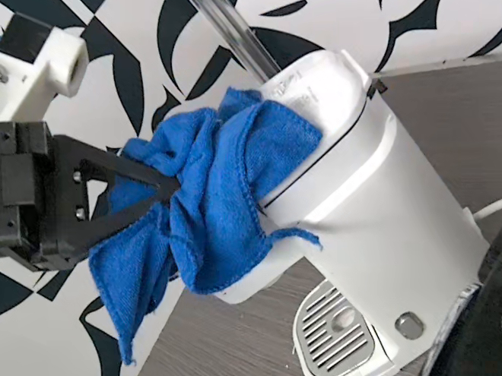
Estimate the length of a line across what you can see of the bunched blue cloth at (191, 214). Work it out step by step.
Actual span ≈ 16.7 cm
Opposite edges: (93, 276), (321, 134)
Span in pixels = √((321 - 93)² + (276 - 134)²) = 269 px
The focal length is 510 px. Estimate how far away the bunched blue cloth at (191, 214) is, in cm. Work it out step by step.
Distance from the camera = focal length × actual span / span in pixels = 510 × 16.7 / 269 = 31.7 cm
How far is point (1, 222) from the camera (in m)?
0.261
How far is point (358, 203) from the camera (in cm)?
34.0
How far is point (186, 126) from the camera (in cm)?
32.5
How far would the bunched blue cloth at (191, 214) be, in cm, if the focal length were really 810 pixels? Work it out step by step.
Distance from the camera = focal length × actual span / span in pixels = 810 × 16.7 / 269 = 50.3 cm
